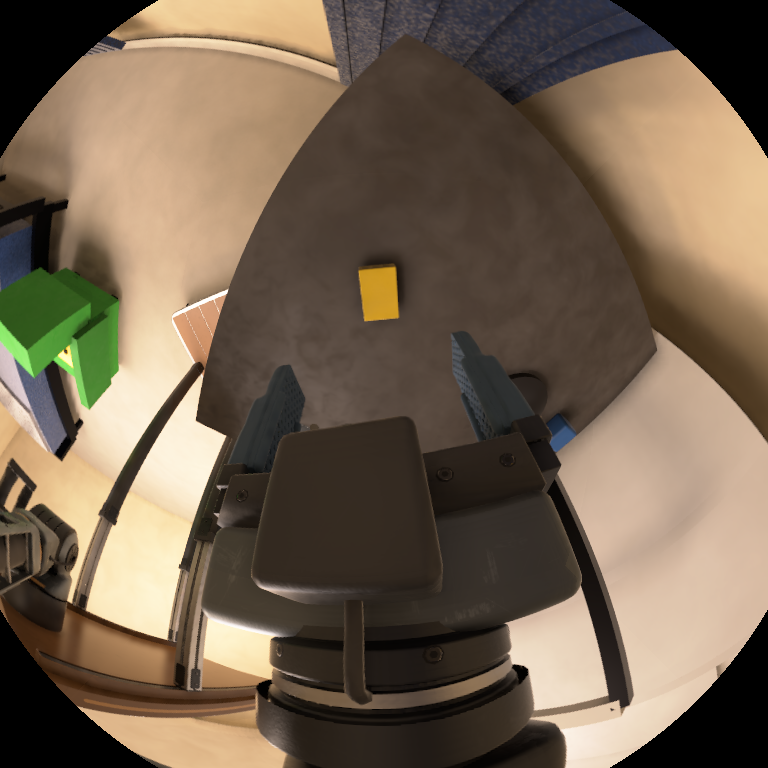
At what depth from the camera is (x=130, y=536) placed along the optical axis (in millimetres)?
1842

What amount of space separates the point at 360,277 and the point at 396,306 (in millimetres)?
47

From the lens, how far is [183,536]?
2.372 m

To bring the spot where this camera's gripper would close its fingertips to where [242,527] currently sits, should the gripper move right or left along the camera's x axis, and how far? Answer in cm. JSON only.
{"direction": "left", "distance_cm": 3.4}

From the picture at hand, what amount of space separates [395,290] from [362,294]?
3.3cm

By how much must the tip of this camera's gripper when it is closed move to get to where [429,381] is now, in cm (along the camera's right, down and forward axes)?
(6.6, 0.7, 18.9)

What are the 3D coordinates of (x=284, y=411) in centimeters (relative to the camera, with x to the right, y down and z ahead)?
(-5.2, 1.4, 13.3)

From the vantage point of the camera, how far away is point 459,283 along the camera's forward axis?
0.270 metres

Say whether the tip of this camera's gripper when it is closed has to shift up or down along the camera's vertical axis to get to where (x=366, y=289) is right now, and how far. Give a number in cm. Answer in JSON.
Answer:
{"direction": "up", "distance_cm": 8.3}

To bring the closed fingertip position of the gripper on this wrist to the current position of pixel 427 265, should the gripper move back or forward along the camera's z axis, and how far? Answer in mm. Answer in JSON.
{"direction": "forward", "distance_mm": 99}

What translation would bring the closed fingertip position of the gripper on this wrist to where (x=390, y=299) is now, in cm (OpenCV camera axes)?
(1.3, -7.5, 10.2)

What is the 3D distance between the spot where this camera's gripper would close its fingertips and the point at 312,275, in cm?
15.7

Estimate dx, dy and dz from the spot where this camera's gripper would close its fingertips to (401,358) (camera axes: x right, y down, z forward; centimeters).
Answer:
(2.8, -2.1, 16.6)

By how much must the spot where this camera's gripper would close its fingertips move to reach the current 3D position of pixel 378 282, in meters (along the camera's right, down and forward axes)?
(0.001, -0.089, 0.090)

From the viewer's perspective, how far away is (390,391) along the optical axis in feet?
1.157

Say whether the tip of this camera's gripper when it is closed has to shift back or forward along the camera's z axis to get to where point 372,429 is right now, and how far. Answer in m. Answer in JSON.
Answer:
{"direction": "back", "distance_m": 0.103}

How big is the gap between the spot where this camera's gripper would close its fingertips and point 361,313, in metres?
0.145

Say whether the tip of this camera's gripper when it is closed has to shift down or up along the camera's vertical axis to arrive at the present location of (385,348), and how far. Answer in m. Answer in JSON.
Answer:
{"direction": "up", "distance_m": 0.032}

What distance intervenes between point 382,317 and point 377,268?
0.052 metres

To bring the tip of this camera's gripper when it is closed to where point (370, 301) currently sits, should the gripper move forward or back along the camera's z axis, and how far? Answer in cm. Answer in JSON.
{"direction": "forward", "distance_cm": 10.2}
